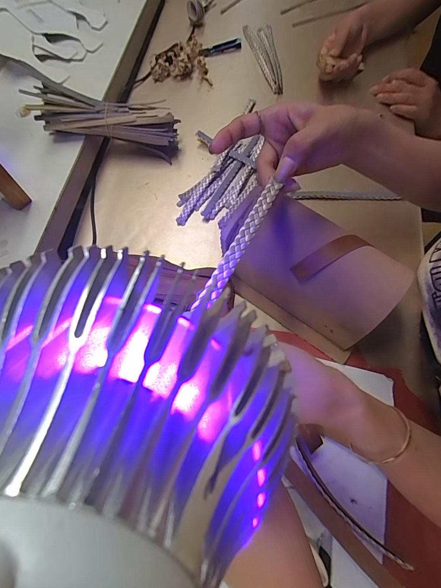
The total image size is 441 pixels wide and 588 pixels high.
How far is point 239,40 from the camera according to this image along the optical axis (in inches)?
23.37

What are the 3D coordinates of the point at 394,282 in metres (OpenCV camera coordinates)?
(0.179, -0.012, 0.300)

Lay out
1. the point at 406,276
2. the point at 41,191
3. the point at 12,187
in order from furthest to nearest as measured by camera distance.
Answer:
the point at 41,191
the point at 12,187
the point at 406,276

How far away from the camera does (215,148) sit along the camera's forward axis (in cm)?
26.6

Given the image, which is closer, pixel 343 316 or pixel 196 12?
pixel 343 316

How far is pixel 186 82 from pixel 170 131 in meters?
0.171

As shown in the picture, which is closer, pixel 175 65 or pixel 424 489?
pixel 424 489

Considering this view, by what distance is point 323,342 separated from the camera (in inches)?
15.20

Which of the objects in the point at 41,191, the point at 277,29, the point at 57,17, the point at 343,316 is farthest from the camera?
the point at 277,29

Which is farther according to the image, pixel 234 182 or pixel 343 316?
pixel 234 182

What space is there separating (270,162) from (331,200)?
0.231 m

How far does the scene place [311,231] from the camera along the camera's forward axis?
0.330m

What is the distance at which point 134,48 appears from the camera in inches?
22.96

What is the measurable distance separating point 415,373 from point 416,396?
0.095ft

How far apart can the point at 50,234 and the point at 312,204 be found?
0.410 metres

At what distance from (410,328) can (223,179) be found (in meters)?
0.356

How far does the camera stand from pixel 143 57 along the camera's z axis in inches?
22.91

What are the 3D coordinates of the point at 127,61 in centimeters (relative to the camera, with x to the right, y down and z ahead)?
(-18.2, -45.5, 57.0)

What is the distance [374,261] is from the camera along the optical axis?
0.309 metres

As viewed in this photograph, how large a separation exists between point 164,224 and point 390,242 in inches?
13.55

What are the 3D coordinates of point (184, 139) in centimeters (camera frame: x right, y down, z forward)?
(-6.3, -26.9, 50.8)

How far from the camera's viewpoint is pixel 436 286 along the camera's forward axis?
26.9cm

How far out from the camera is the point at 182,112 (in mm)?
510
